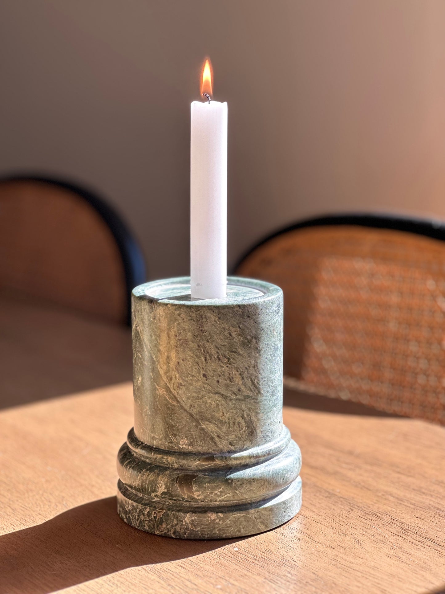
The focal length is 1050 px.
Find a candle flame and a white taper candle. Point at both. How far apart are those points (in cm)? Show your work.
Candle flame: at (207, 78), depth ≈ 64.0 cm
White taper candle: at (208, 199), depth ≈ 62.6 cm
Gap across the image ≈ 7.4 cm
Depth gap = 64.0 - 62.6 = 1.4 cm
Total distance = √(gap across the image² + depth gap²) = √(7.4² + 1.4²) = 7.5 cm
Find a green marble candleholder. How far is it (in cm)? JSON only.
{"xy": [208, 415], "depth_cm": 61.5}
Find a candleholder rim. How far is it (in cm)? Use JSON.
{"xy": [184, 292], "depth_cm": 64.9}
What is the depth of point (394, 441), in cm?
78.8
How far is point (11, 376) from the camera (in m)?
0.96
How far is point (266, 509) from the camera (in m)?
0.63
